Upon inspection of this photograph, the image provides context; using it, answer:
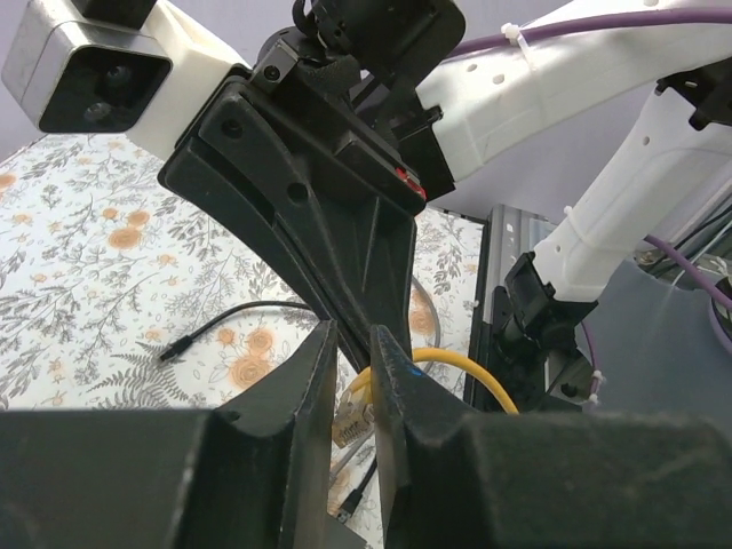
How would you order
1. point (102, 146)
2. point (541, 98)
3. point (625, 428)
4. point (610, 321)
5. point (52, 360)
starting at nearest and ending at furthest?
1. point (625, 428)
2. point (541, 98)
3. point (52, 360)
4. point (610, 321)
5. point (102, 146)

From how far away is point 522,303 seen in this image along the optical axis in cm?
47.6

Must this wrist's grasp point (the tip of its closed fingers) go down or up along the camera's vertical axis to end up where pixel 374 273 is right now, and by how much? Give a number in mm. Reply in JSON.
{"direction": "up", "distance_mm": 20}

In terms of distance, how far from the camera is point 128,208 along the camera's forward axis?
62.4 centimetres

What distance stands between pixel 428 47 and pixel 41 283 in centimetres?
51.6

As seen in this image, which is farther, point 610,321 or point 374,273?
point 610,321

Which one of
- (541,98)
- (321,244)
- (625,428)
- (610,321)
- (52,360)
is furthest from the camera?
(610,321)

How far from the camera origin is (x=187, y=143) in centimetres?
17.2

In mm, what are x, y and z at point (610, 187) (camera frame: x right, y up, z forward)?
(211, 76, 371)

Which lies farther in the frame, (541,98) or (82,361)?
(82,361)

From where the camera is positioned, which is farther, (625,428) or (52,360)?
(52,360)

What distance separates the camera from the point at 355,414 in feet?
0.458

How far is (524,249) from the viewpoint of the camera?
69.9cm

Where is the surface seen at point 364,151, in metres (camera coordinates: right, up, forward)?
(0.003, 0.053, 0.187)

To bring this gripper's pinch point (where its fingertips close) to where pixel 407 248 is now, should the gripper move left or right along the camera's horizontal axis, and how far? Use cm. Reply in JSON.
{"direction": "right", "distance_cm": 2.4}

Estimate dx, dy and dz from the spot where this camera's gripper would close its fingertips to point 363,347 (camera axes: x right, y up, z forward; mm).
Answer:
(4, -8, 20)

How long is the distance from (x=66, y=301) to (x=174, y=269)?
0.123m

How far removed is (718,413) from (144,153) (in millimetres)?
885

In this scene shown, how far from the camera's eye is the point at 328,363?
11.0cm

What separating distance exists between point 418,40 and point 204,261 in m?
0.432

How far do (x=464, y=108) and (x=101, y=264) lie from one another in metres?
0.487

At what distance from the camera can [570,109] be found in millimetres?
275

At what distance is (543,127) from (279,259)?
0.657 feet

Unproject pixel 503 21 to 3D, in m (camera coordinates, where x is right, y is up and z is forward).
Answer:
(0.186, 0.327, 0.564)

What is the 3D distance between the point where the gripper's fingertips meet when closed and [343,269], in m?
0.030

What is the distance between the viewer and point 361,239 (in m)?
0.188

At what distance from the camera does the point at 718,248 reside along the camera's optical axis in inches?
26.61
